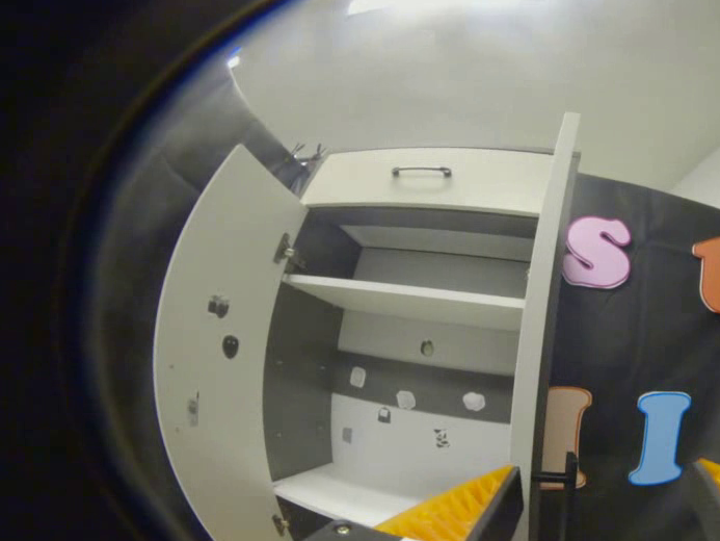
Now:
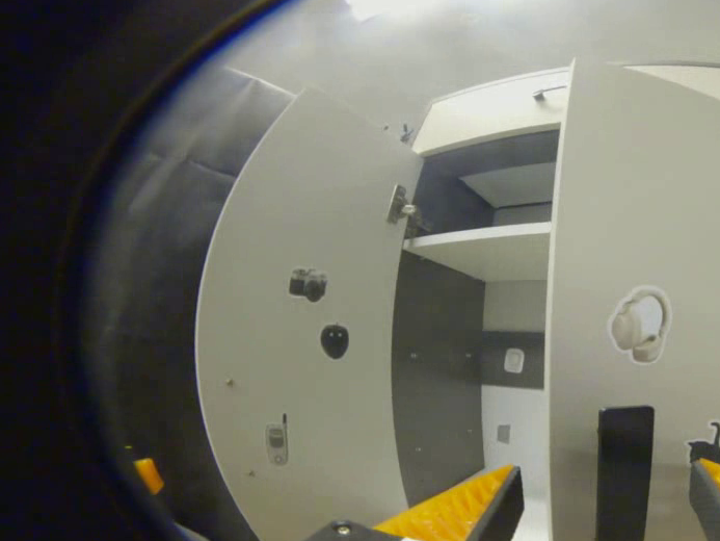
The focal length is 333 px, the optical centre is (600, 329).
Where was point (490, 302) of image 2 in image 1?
[345, 326]
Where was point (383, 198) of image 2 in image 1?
[272, 241]
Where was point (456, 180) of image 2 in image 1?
[335, 226]
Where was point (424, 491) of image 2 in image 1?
[280, 470]
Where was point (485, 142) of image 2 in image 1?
[351, 206]
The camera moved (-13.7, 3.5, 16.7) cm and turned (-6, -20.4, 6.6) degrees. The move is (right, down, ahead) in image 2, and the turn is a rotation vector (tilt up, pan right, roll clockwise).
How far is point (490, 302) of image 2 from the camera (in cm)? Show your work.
Same point in image 1: (345, 326)
Lens distortion: too large to triangulate
Estimated depth ≈ 66.3 cm
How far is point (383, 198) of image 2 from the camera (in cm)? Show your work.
Same point in image 1: (272, 241)
Lens distortion: too large to triangulate
Estimated depth ≈ 31.6 cm
